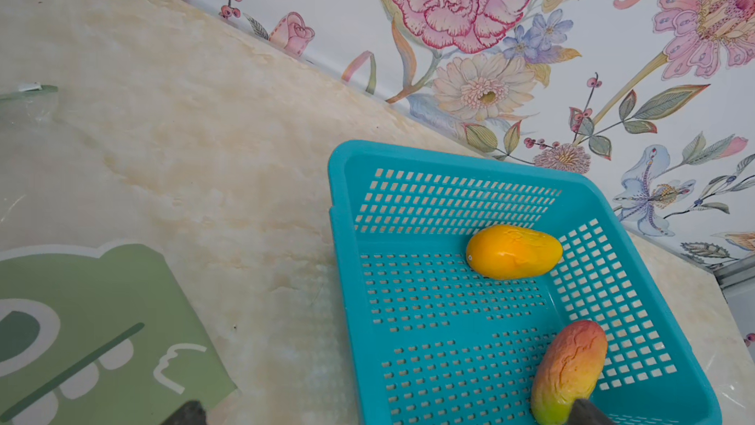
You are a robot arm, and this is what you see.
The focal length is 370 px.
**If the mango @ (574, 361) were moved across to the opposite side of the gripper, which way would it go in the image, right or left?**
left

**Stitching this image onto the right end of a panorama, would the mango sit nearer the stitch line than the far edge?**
no

